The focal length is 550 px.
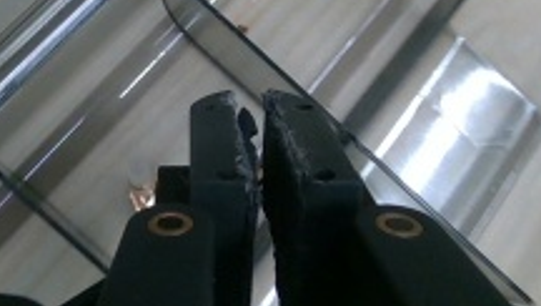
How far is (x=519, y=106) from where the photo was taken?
180mm

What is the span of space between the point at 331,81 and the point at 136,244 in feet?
0.340

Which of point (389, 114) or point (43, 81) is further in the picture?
point (389, 114)

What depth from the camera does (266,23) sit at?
0.156 metres

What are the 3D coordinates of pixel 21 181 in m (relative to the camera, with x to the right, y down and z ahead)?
(-0.062, 0.007, 0.131)

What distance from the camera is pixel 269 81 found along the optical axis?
14.6 cm

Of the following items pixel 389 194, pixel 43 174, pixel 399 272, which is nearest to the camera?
pixel 399 272

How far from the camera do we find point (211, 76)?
14.8 centimetres

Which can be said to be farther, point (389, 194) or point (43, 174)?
point (389, 194)

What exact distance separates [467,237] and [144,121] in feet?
0.329

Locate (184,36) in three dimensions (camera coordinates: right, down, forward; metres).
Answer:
(-0.024, -0.032, 0.146)

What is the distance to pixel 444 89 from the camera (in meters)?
0.172

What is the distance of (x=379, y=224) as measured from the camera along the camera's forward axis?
76 millimetres

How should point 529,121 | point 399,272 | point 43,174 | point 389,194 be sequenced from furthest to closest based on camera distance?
1. point 529,121
2. point 389,194
3. point 43,174
4. point 399,272

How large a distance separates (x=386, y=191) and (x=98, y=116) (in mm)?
80

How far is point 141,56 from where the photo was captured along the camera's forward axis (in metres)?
0.142

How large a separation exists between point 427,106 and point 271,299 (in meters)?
0.075

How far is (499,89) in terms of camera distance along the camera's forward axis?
0.179 m

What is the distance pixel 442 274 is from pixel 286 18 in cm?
10.7

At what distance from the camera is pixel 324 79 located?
16.0cm

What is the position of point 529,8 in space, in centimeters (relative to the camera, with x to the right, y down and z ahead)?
(7.0, -4.0, 15.5)

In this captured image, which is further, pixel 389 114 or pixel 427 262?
pixel 389 114

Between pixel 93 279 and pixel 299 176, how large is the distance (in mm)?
79
